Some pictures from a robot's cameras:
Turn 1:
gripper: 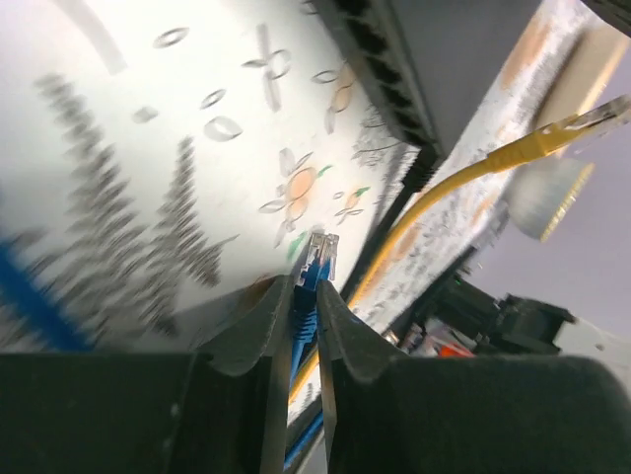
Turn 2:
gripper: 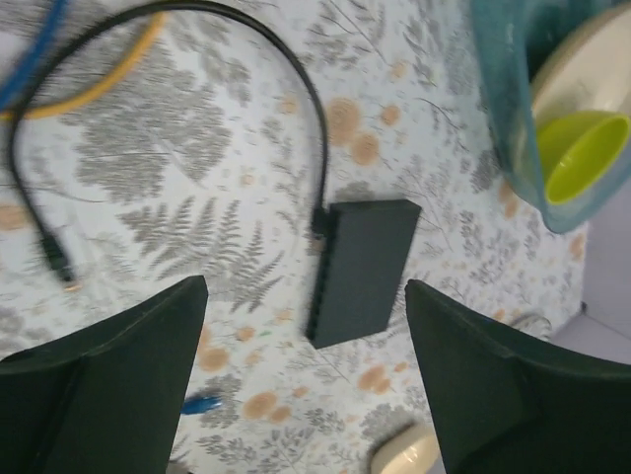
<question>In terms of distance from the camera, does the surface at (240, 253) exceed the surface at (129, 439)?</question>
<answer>yes</answer>
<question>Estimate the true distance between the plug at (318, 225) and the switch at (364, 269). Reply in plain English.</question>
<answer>Roughly 7.2 cm.</answer>
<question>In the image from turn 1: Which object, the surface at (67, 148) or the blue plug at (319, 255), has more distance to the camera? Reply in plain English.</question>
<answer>The blue plug at (319, 255) is the farther one.</answer>
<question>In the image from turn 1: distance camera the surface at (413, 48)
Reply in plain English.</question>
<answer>8.6 cm from the camera.</answer>
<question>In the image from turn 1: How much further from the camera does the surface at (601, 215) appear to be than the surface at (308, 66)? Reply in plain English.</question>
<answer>It's 49.7 cm farther away.</answer>
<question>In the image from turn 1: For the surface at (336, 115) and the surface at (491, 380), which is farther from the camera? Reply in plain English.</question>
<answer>The surface at (336, 115).</answer>
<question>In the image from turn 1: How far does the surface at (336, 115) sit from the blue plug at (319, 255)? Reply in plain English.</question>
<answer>It's about 5.5 cm.</answer>
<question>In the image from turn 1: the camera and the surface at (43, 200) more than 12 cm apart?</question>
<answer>no</answer>
